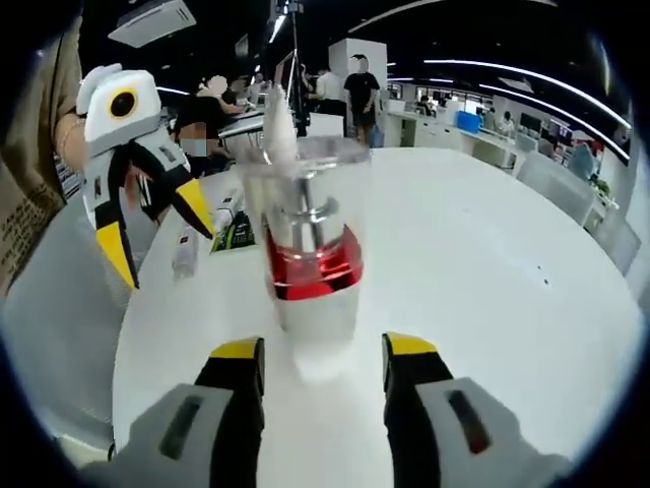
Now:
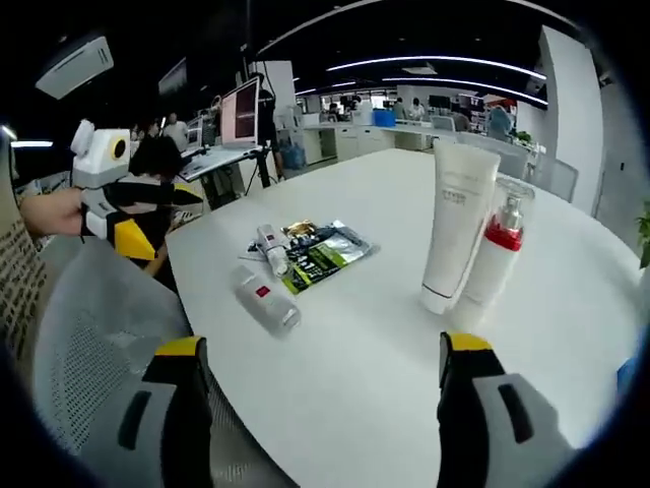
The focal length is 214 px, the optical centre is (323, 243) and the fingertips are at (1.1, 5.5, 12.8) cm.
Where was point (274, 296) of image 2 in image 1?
[185, 245]
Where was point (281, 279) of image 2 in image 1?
[215, 237]
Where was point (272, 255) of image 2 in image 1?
[216, 215]
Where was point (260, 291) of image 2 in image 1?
[183, 239]
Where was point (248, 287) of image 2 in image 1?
[181, 234]
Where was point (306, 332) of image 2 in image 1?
[194, 284]
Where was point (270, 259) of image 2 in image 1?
[215, 218]
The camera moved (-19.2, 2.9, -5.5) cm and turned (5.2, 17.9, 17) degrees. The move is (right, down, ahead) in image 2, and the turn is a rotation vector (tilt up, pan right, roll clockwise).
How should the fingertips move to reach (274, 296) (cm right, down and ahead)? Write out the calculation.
In image 1: (185, 245)
Lens distortion: too large to triangulate
Depth by eye ≈ 23.7 cm
Right of the camera ≈ -5.6 cm
Down from the camera ≈ 6.1 cm
Offset = (right, down, depth) - fingertips = (-5.6, 6.1, 23.7) - (1.1, 5.5, 12.8) = (-6.7, 0.6, 10.9) cm
Would the fingertips close on that exact spot? no
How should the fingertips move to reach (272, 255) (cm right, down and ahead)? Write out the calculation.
In image 1: (216, 215)
Lens distortion: too large to triangulate
Depth by eye ≈ 30.7 cm
Right of the camera = (x - centre x) * depth / focal length = (272 - 323) * 30.7 / 214 = -7.3 cm
Down from the camera = (y - centre y) * depth / focal length = (255 - 243) * 30.7 / 214 = 1.7 cm
Offset = (right, down, depth) - fingertips = (-7.3, 1.7, 30.7) - (1.1, 5.5, 12.8) = (-8.4, -3.8, 17.9) cm
Would the fingertips close on that exact spot? no
